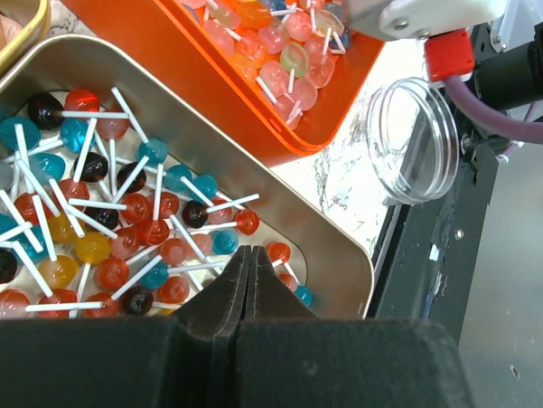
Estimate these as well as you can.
- Of the spot at (497, 193) and the spot at (153, 170), which is a longer way from the camera?
- the spot at (497, 193)
- Of the spot at (357, 238) and the spot at (11, 226), which is a longer way from the camera?
- the spot at (357, 238)
- Of the spot at (191, 213) and the spot at (102, 282), which is a longer way from the camera?
- the spot at (191, 213)
- Could you work out the distance between the spot at (497, 193) and the spot at (357, 238)? Report lengths in cm.
- 26.3 cm
- Range to the spot at (94, 4)? Report lengths in cm.
- 15.6 cm
- What's the straight distance from the spot at (94, 4) over to the spot at (102, 282)? Report lengths in cm.
- 12.3 cm
